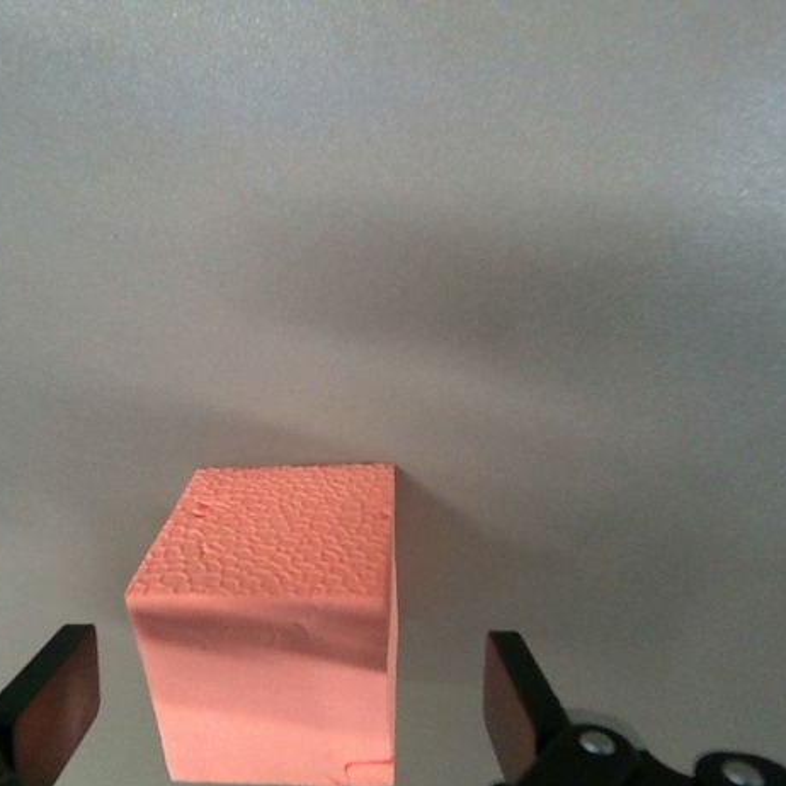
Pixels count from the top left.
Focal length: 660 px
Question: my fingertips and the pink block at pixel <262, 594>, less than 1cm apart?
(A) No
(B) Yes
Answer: (A)

